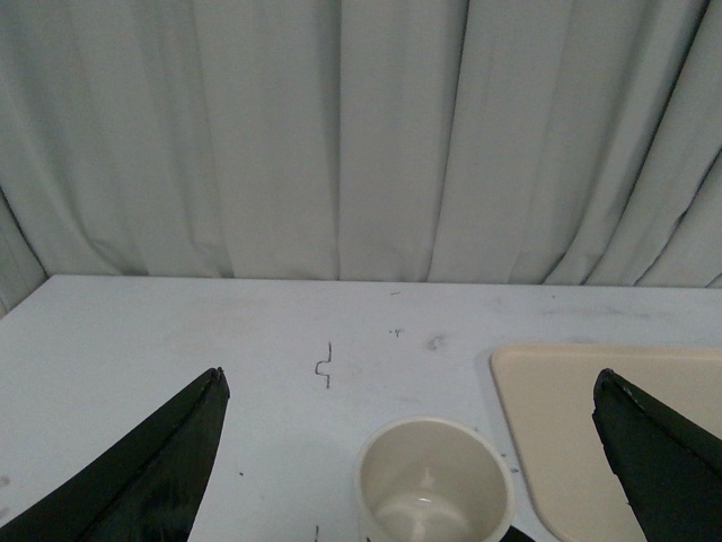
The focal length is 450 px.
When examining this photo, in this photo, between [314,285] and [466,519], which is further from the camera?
[314,285]

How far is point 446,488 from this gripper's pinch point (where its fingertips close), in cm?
27.5

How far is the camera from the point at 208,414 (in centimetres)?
9.0

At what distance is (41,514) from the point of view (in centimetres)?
6.1

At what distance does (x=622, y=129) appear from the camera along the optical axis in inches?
18.97

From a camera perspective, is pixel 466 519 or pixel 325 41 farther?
pixel 325 41

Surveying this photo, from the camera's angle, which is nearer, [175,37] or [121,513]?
[121,513]

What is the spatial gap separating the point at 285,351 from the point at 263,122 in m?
0.249

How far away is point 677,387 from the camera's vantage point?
460mm

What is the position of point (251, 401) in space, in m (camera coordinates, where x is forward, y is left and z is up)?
(0.434, 0.106, -0.120)

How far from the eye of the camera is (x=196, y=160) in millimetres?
514

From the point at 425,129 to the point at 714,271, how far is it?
0.460m

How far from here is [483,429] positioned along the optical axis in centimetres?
40.6

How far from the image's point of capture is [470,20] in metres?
0.419

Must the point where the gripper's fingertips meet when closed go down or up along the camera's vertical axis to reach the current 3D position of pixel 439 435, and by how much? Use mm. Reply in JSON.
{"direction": "down", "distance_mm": 87}

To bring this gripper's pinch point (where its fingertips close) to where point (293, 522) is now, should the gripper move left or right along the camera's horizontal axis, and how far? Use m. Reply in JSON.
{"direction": "left", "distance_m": 0.058}

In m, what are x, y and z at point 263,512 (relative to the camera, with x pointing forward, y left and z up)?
(0.336, 0.073, -0.176)

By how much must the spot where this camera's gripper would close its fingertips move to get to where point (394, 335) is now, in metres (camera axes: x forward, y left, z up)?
(0.421, -0.030, -0.046)

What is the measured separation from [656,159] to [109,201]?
64.2cm

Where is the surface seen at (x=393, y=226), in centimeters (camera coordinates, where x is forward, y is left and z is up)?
(56.0, -4.0, 6.3)

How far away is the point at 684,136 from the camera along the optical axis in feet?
1.598

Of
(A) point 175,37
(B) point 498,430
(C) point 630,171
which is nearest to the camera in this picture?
(B) point 498,430

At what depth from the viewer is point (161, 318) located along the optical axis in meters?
0.546

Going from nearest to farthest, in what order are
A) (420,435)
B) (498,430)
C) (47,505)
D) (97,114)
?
(47,505) < (420,435) < (498,430) < (97,114)

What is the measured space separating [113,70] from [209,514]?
1.388 feet

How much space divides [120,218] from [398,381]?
0.398m

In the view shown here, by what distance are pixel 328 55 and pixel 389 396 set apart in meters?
0.344
